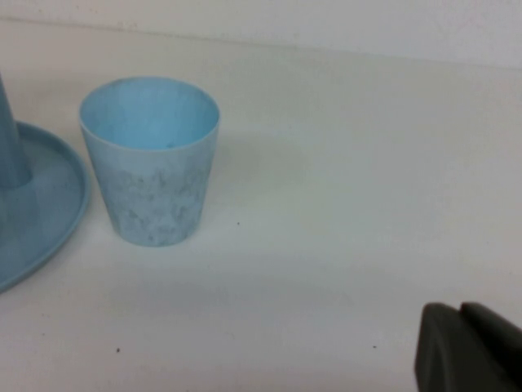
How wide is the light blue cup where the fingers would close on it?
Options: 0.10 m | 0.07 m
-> 0.07 m
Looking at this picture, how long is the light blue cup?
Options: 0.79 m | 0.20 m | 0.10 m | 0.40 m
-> 0.10 m
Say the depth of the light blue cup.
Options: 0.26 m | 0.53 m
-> 0.26 m
